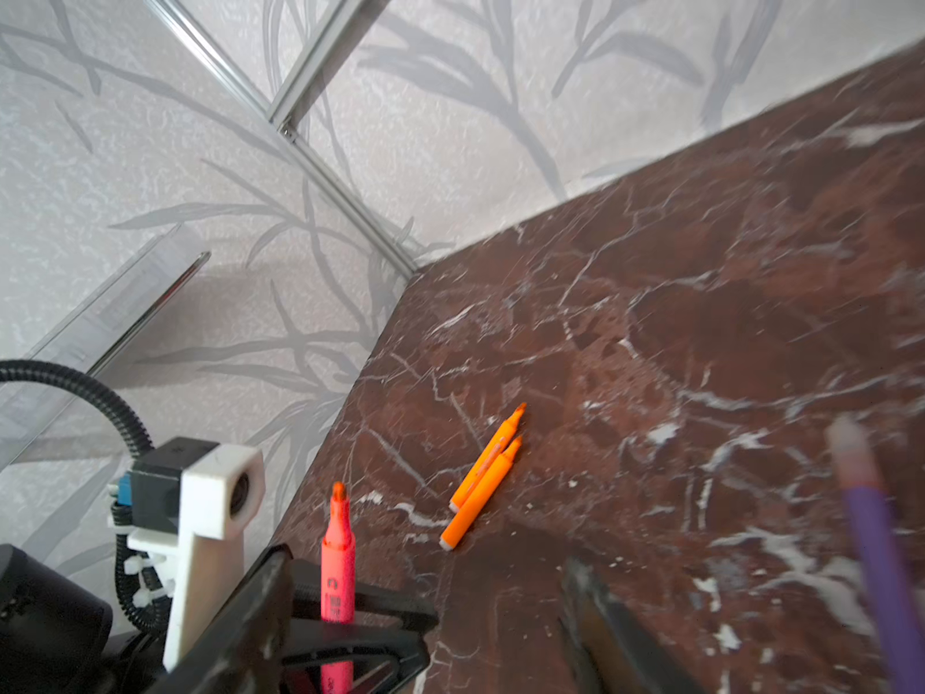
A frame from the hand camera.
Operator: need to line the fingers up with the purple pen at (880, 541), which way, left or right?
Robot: Right
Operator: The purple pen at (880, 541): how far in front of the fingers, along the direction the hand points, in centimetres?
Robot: 6.4 cm
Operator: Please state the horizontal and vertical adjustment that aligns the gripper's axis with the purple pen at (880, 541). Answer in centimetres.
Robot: Right: 22.2 cm and down: 7.2 cm
